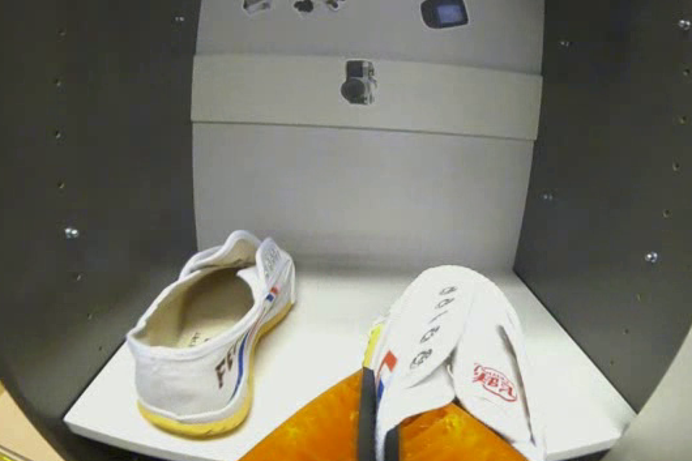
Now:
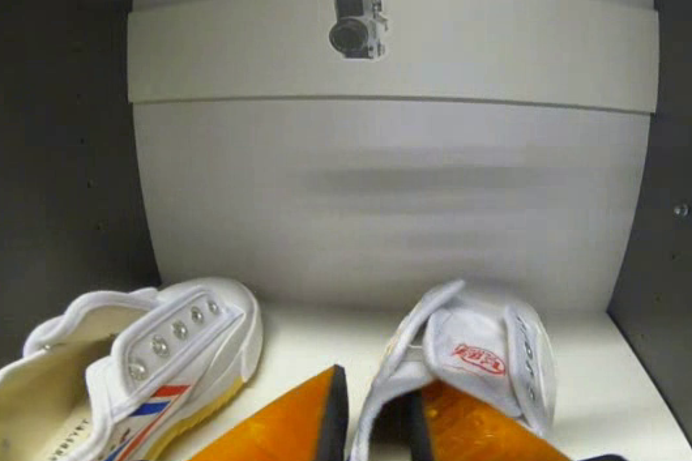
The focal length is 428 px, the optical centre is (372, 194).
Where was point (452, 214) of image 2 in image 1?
[411, 201]
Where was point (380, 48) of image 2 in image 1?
[371, 99]
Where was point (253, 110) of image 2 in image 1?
[288, 132]
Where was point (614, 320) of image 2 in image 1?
[519, 277]
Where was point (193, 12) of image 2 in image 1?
[248, 62]
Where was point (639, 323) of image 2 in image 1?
[533, 270]
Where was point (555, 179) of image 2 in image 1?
[474, 180]
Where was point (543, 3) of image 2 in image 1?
[472, 73]
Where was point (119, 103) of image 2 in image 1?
[186, 121]
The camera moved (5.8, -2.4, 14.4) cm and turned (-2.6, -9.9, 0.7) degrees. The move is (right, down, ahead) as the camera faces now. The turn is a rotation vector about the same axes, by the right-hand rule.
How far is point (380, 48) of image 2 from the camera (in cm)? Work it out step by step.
In image 1: (371, 99)
Lens distortion: too large to triangulate
Estimated depth ≈ 21.9 cm
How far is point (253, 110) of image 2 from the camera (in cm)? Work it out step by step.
In image 1: (288, 132)
Lens distortion: too large to triangulate
Estimated depth ≈ 23.8 cm
